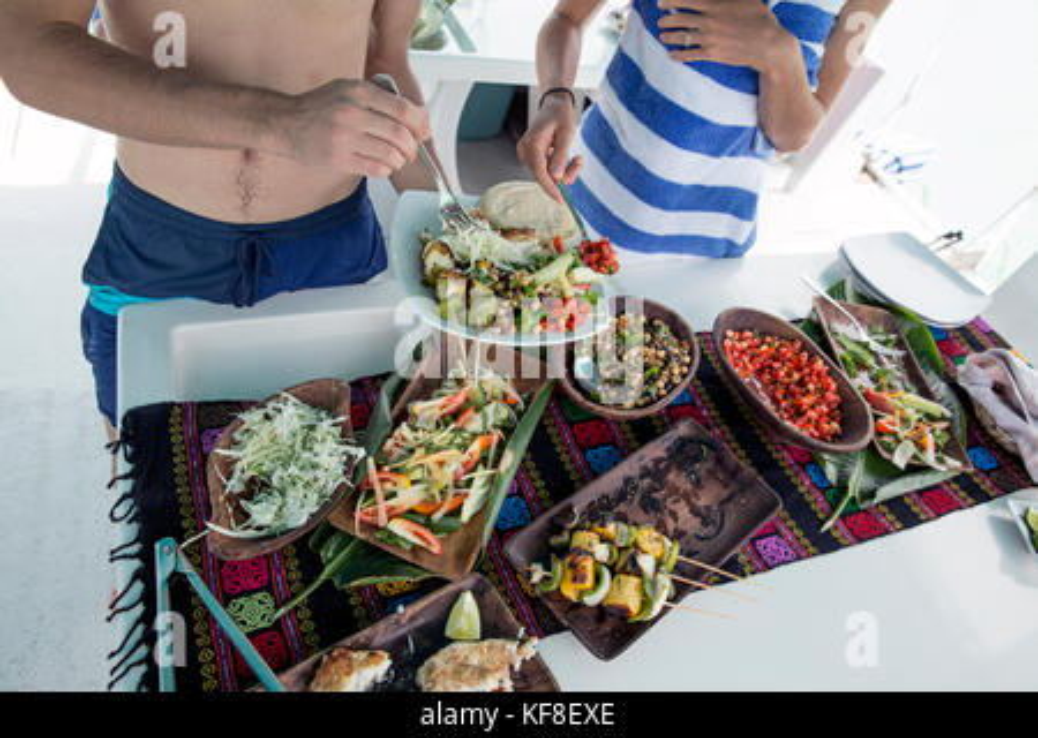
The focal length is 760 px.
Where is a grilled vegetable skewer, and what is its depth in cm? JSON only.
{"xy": [612, 568], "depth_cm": 91.5}
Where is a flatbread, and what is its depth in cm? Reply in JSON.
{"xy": [527, 211], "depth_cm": 115.5}
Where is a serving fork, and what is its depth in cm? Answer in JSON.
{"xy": [441, 183], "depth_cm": 107.2}
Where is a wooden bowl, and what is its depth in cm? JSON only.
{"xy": [430, 639], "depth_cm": 85.0}
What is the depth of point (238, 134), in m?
0.837
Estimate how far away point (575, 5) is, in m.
1.383
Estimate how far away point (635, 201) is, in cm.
132.7
